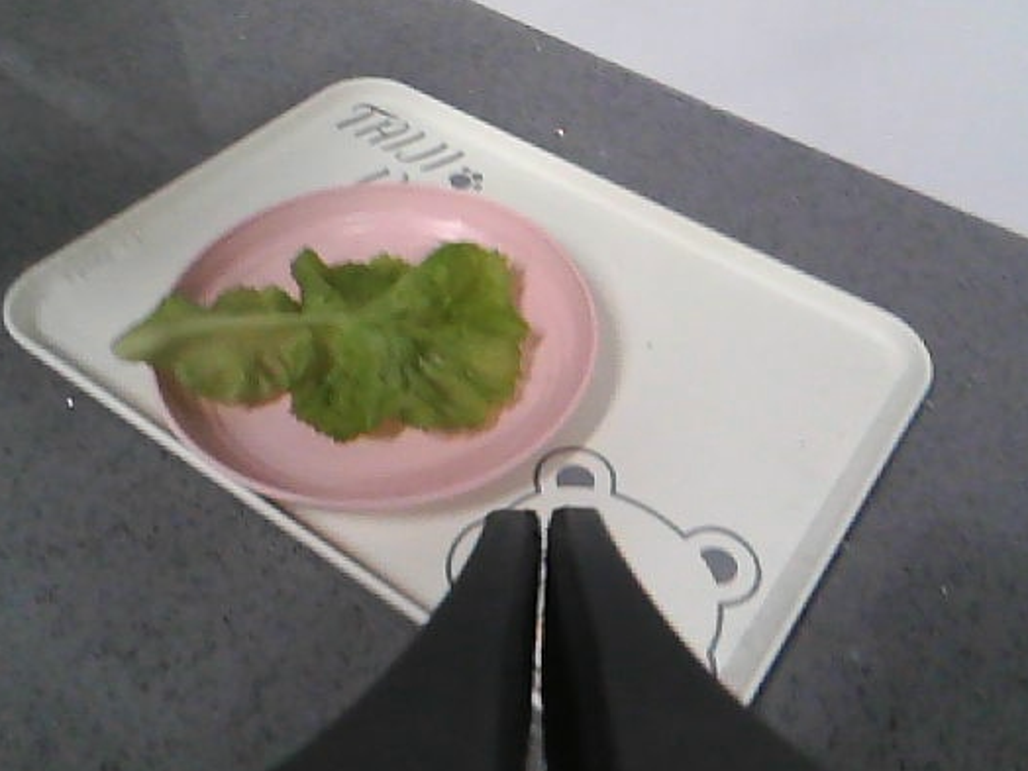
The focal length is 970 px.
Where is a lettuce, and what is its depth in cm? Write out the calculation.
Location: (383, 344)
Edge pixels: (116, 354), (526, 336)
Size in pixels = sqrt((526 - 116)**2 + (354 - 336)**2) = 410 px
Physical size ~ 17.4 cm
Distance = focal length * physical size / size in pixels = 970 * 17.4 / 410 = 41.2 cm
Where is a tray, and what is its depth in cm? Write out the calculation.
Location: (750, 403)
Edge pixels: (118, 215), (832, 551)
Size in pixels = sqrt((832 - 118)**2 + (551 - 215)**2) = 789 px
Physical size ~ 38.4 cm
Distance = focal length * physical size / size in pixels = 970 * 38.4 / 789 = 47.2 cm
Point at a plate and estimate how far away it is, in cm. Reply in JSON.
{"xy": [265, 448], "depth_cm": 41.9}
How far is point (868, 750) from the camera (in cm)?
35.9
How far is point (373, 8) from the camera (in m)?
0.69
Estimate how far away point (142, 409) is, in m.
0.43
